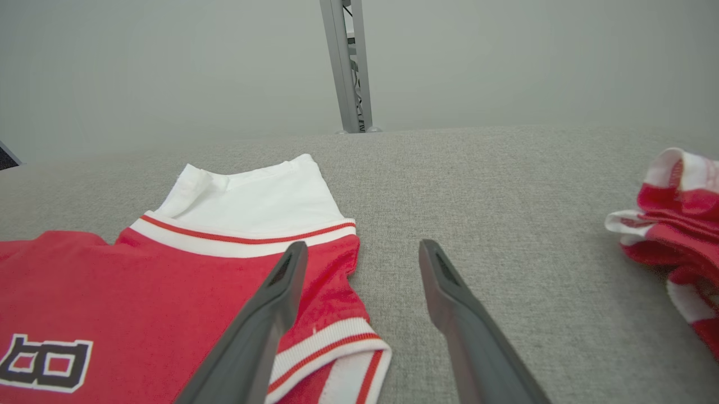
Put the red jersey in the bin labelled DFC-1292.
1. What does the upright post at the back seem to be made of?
Grey metal
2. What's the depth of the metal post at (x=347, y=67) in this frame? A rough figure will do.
roughly 53 centimetres
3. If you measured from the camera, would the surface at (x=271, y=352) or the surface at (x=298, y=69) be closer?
the surface at (x=271, y=352)
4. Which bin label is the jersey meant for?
DFC-1292
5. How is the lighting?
The lighting is soft and even, with no harsh shadows.
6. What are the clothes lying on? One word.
Table
